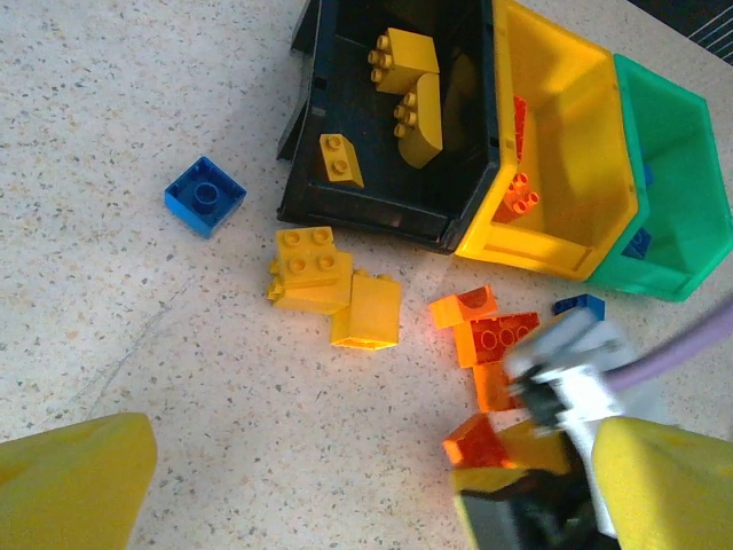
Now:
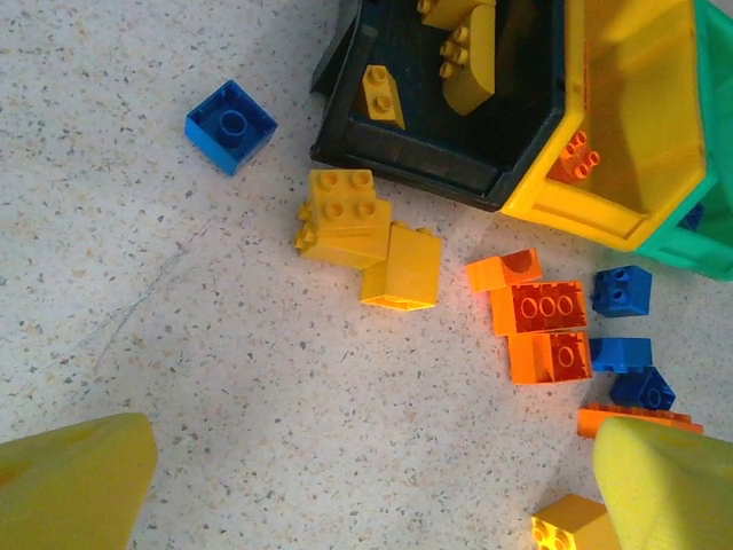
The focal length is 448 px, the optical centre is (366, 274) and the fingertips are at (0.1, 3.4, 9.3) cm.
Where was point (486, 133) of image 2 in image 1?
[437, 184]
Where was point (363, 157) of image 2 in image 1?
[324, 215]
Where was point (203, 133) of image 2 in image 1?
[180, 204]
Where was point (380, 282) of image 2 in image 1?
[346, 325]
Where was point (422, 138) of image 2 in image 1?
[376, 194]
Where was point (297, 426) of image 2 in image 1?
[276, 464]
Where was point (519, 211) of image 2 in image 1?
[472, 252]
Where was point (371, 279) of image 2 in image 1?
[339, 323]
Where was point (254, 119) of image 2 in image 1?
[226, 188]
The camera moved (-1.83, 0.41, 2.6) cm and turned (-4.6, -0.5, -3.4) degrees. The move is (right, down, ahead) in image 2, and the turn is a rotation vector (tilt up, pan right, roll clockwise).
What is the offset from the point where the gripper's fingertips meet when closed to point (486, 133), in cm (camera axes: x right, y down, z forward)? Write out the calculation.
Match in image 1: (437, 184)
Lens distortion: small
Without the rotation = (437, 184) rotated by (4.6, 0.5, 3.4) degrees = (449, 150)
Shift in x = 449 - 486 = -37 px
Pixels from centre = 449 - 366 = 83 px
Depth = (focal length * move right - pixels from centre * move ahead) / shift = (448 * (-1.83) - 83 * 2.6) / (-37) = (-819.84 - 215.8) / (-37) = -1035.64 / (-37) = 28.0 cm
Right of the camera = (x - centre x) * depth / focal length = (486 - 366) * 28.0 / 448 = 7.5 cm
Down from the camera = (y - centre y) * depth / focal length = (133 - 274) * 28.0 / 448 = -8.8 cm
Offset = (right, down, depth) - fingertips = (7.5, -8.8, 28.0) - (0.1, 3.4, 9.3) = (7.4, -12.2, 18.7) cm
Between the fingers? no
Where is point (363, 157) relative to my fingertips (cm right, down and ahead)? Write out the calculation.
Match in image 1: (324, 215)
Lens distortion: small
Without the rotation = (324, 215) rotated by (4.6, 0.5, 3.4) degrees = (332, 176)
Shift in x = 332 - 363 = -31 px
Pixels from centre = 332 - 366 = -34 px
Depth = (focal length * move right - pixels from centre * move ahead) / shift = (448 * (-1.83) - (-34) * 2.6) / (-31) = (-819.84 - (-88.4)) / (-31) = -731.44 / (-31) = 23.6 cm
Right of the camera = (x - centre x) * depth / focal length = (363 - 366) * 23.6 / 448 = -0.2 cm
Down from the camera = (y - centre y) * depth / focal length = (157 - 274) * 23.6 / 448 = -6.2 cm
Offset = (right, down, depth) - fingertips = (-0.2, -6.2, 23.6) - (0.1, 3.4, 9.3) = (-0.3, -9.6, 14.3) cm
Between the fingers? no
